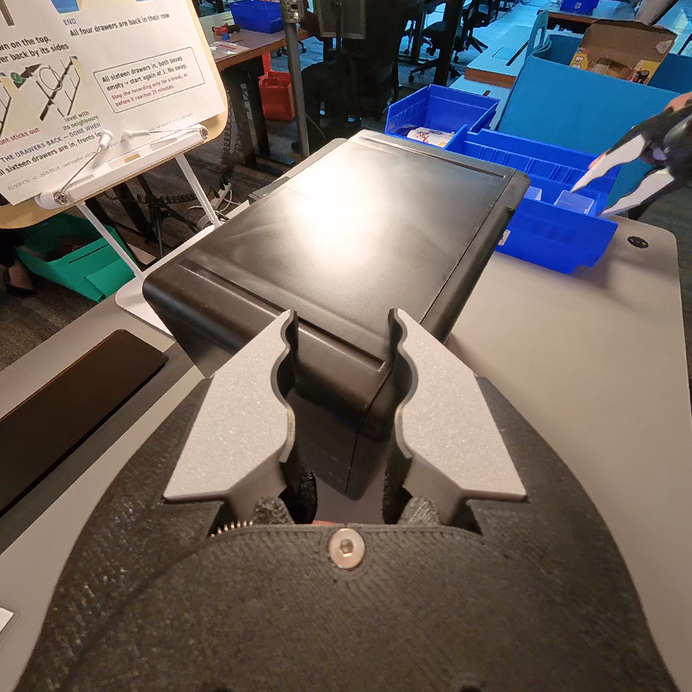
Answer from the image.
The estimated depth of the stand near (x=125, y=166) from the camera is 0.338 metres.
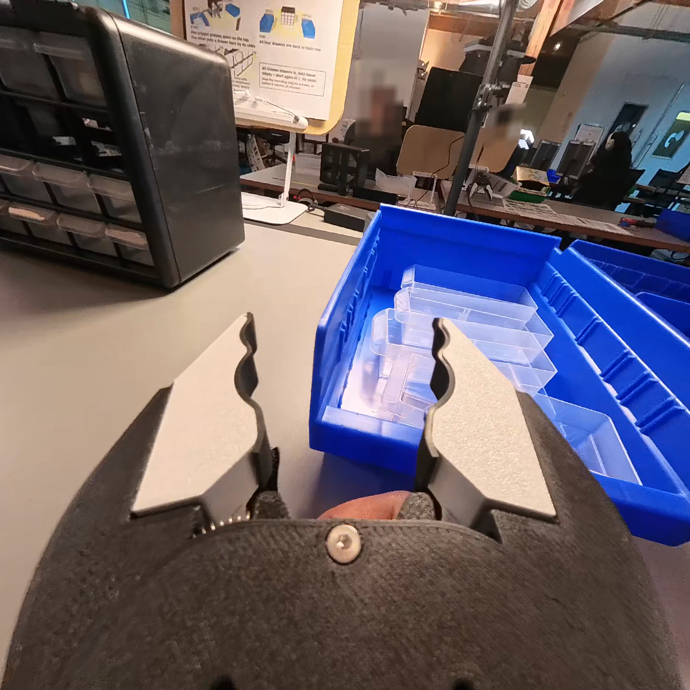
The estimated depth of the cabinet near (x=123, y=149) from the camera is 0.238 metres.
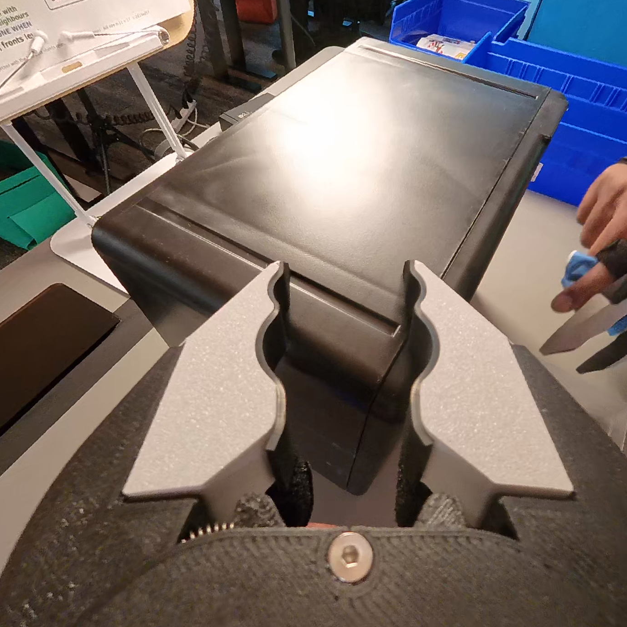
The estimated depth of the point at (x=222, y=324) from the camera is 0.104 metres.
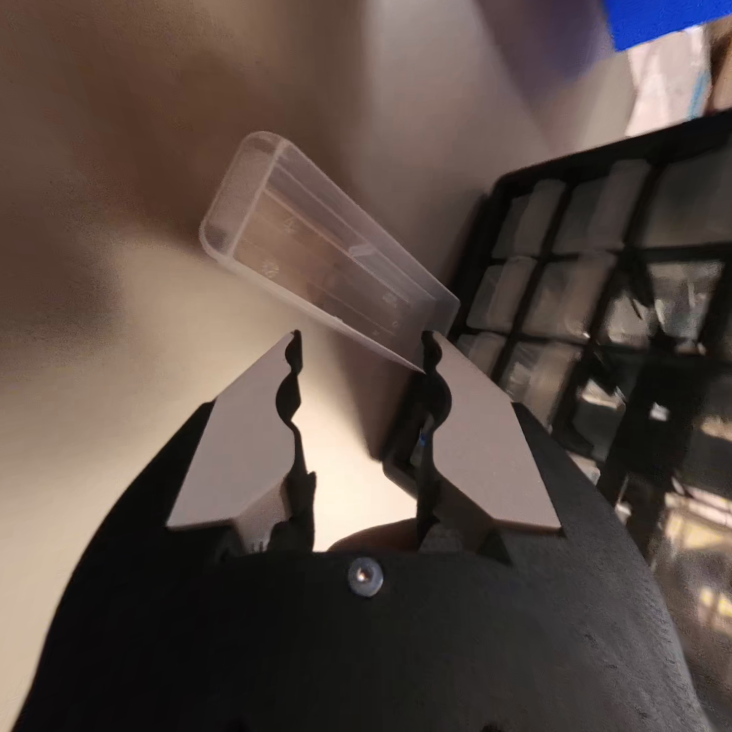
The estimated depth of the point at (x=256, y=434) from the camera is 0.081 metres.
